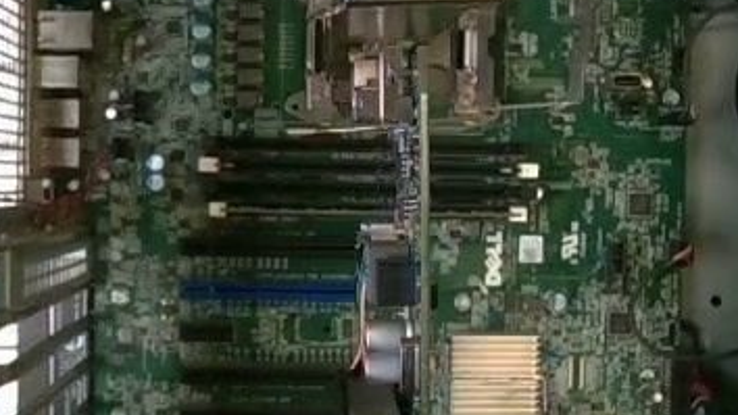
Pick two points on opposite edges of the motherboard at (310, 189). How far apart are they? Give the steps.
True span: about 28.6 cm
Endpoints: (86, 192), (682, 186)
Apparent span = sqrt((682 - 86)^2 + (192 - 186)^2) = 596 px
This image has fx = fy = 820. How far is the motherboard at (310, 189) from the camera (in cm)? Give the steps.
Distance from the camera = focal length * true span / apparent span = 820 * 28.6 / 596 = 39.3 cm
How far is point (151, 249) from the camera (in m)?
0.39
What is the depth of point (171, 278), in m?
0.39
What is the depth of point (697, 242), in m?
0.41
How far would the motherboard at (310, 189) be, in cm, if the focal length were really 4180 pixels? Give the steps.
Distance from the camera = focal length * true span / apparent span = 4180 * 28.6 / 596 = 200.6 cm
